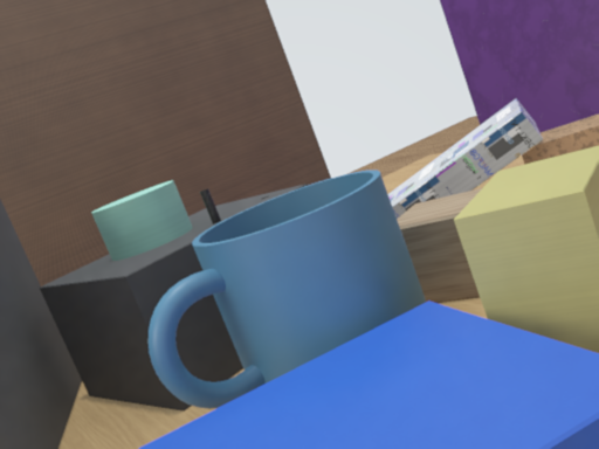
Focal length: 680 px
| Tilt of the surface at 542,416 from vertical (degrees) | 90 |
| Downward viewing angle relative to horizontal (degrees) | 10 |
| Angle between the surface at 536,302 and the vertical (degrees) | 0 |
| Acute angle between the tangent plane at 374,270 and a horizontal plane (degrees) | 90 |
